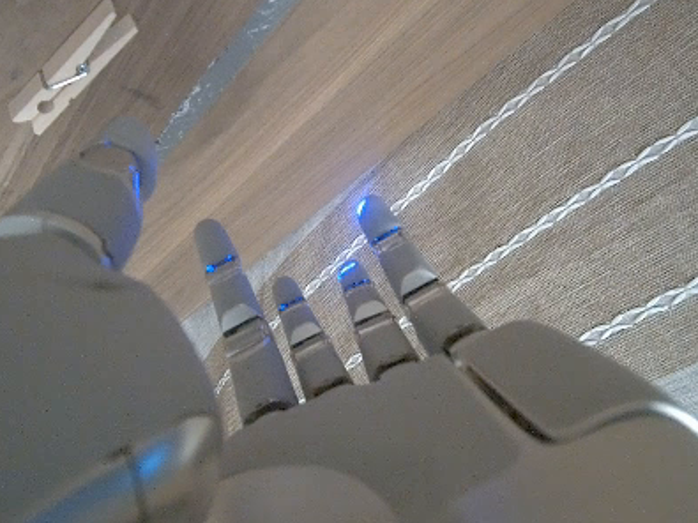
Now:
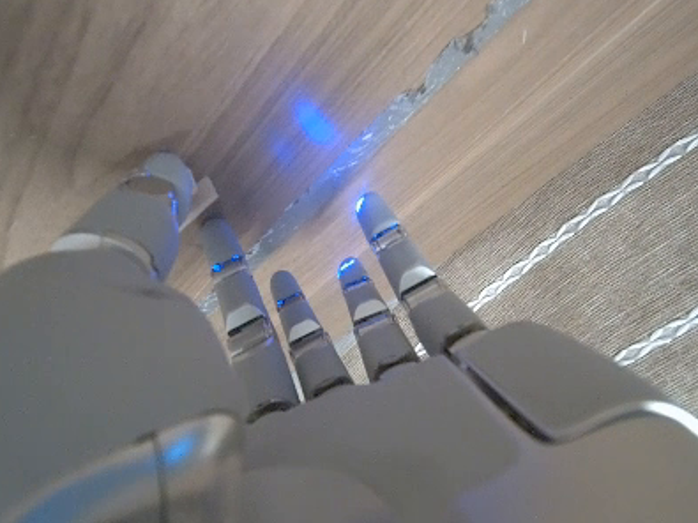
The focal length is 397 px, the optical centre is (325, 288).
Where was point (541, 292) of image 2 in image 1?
[457, 188]
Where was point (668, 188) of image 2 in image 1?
[563, 91]
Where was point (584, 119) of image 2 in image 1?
[488, 17]
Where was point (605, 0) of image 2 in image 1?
out of view
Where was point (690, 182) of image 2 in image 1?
[580, 87]
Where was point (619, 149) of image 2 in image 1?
[529, 56]
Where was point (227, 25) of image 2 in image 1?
out of view
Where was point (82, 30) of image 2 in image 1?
out of view
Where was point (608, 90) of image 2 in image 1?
out of view
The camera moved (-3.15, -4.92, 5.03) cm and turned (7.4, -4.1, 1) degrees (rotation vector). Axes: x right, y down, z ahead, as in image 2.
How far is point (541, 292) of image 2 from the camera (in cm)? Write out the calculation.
Same point in image 1: (457, 188)
Lens distortion: small, but non-square pixels can throw off triangulation
Depth by eye ≈ 36.5 cm
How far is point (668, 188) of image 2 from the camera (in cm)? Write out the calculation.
Same point in image 1: (563, 91)
Lens distortion: small, but non-square pixels can throw off triangulation
Depth by eye ≈ 31.6 cm
